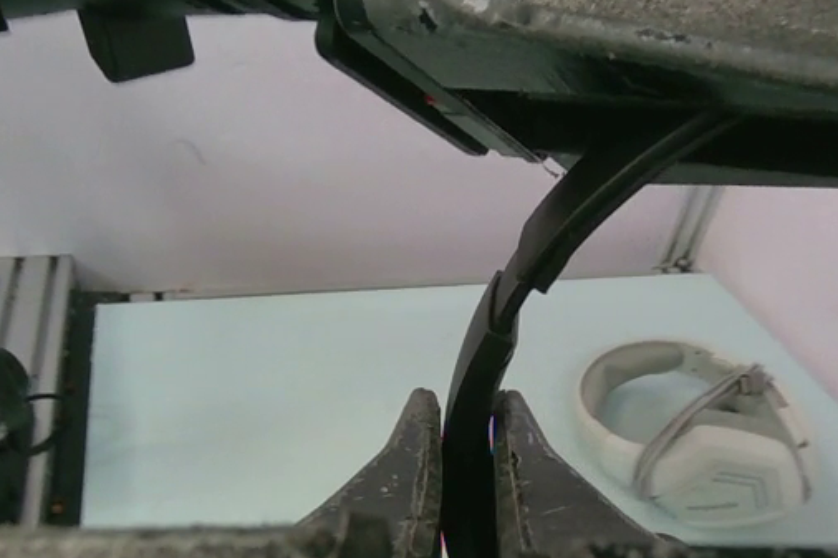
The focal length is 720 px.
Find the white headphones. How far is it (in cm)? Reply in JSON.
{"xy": [721, 469], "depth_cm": 52.0}
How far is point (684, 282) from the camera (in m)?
0.882
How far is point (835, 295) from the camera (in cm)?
74.9
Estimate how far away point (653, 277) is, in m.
0.878
